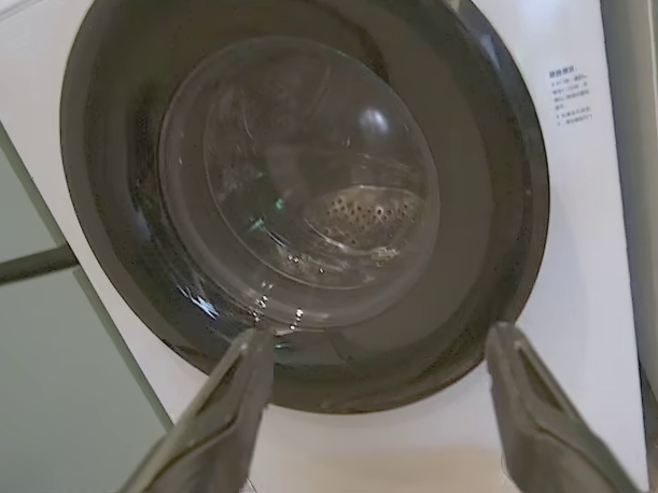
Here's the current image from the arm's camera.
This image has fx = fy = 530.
Input: i need the depth for the door @ (x=304, y=158)
1) 550 mm
2) 1040 mm
3) 291 mm
4) 154 mm
Output: 1
Input: Estimate depth: point (x=419, y=222).
1) 537 mm
2) 1116 mm
Output: 1
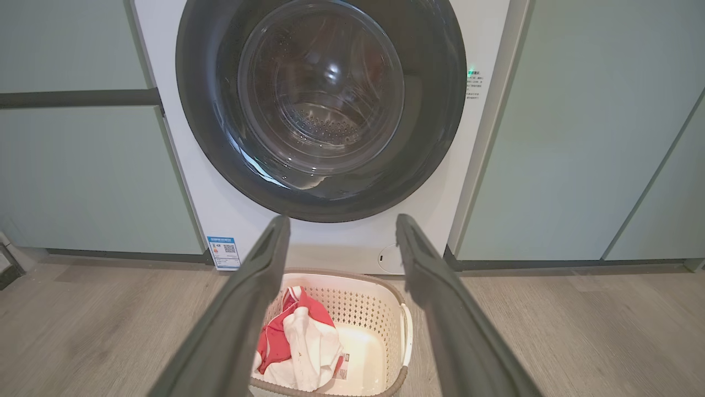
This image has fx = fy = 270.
Input: i need the depth for point (x=478, y=103)
1) 870 mm
2) 492 mm
Output: 2
Input: Estimate depth: point (x=177, y=328).
1) 625 mm
2) 1259 mm
Output: 1
